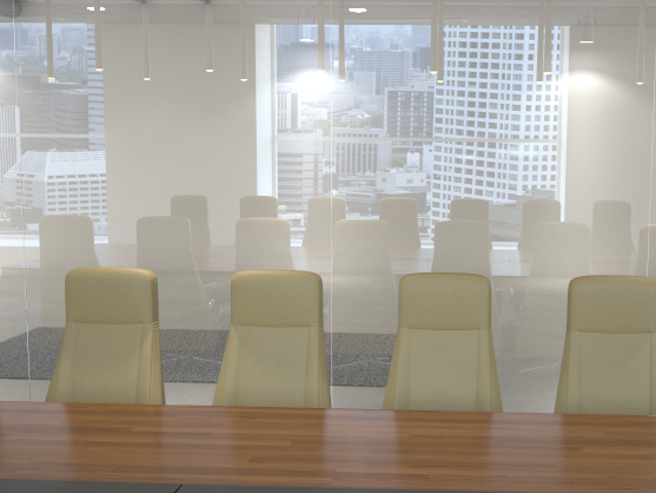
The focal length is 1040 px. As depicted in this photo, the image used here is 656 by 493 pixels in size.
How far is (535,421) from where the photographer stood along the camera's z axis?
4135 mm

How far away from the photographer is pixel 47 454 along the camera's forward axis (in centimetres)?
381

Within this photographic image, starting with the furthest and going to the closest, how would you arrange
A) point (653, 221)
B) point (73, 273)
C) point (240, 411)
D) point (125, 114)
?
1. point (125, 114)
2. point (653, 221)
3. point (73, 273)
4. point (240, 411)

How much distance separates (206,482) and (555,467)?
1.18 metres

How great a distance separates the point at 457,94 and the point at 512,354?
1.67 metres

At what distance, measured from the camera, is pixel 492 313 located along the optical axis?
658 cm

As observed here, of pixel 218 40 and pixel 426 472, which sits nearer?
pixel 426 472

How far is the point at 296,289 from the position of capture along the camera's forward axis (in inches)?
194

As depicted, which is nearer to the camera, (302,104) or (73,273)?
(73,273)

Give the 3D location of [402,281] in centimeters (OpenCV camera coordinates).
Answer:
(35, 16, 487)

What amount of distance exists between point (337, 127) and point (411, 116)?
47cm

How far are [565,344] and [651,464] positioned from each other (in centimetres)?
127

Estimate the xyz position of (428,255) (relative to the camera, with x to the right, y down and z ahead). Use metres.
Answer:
(0.64, 0.06, 6.60)

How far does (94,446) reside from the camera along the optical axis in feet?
12.8

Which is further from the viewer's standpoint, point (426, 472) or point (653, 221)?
point (653, 221)

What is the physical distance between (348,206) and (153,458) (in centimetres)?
316

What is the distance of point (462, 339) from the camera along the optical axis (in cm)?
483

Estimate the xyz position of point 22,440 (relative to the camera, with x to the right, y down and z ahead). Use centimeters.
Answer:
(-113, 72, 400)

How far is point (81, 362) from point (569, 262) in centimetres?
306

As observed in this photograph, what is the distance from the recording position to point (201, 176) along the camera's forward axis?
677cm

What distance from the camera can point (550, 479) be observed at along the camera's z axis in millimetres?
3407

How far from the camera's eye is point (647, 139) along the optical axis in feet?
20.8

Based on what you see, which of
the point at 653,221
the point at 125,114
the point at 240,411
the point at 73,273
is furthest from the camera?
the point at 125,114
